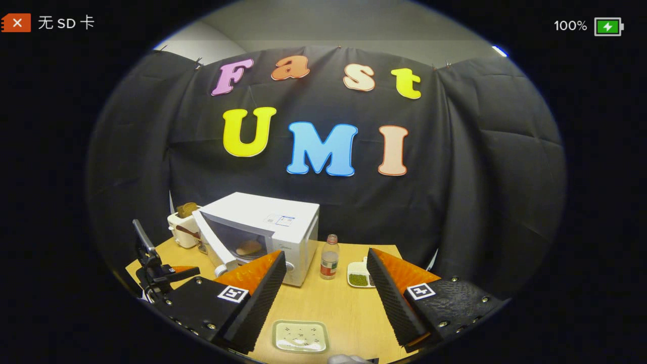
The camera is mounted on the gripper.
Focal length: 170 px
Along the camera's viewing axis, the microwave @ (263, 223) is 441 millimeters out.
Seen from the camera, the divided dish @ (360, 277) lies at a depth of 491 millimeters.
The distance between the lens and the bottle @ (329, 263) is 467 millimeters.
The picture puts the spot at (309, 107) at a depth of 740 millimeters.
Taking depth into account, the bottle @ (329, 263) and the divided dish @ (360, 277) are 148 millimeters apart.
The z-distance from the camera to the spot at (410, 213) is 787 millimeters.
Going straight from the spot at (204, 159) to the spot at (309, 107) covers 701 millimeters.
